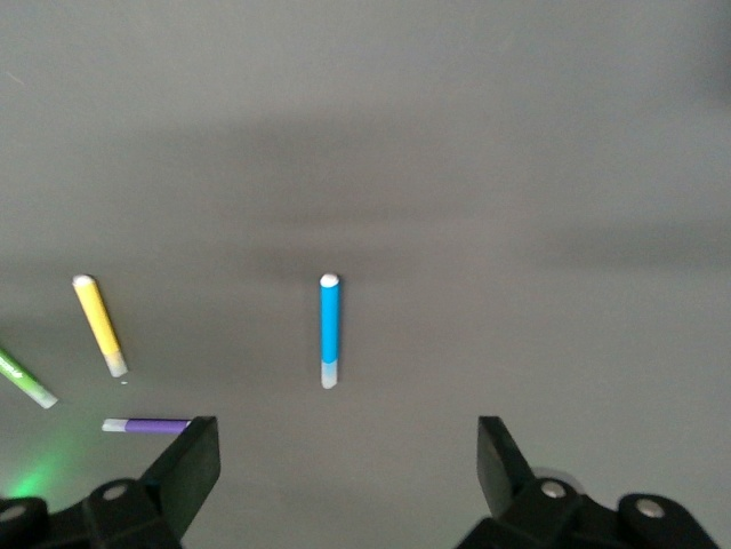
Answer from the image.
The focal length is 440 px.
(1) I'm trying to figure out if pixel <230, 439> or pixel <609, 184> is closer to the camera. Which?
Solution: pixel <609, 184>
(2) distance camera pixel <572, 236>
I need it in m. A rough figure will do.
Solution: 0.34
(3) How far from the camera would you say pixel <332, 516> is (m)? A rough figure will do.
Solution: 0.60
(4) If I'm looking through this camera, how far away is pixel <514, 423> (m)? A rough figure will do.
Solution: 0.45
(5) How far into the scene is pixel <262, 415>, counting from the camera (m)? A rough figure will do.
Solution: 0.51
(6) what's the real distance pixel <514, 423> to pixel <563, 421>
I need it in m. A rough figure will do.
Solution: 0.05
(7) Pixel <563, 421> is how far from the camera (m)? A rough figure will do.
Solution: 0.44
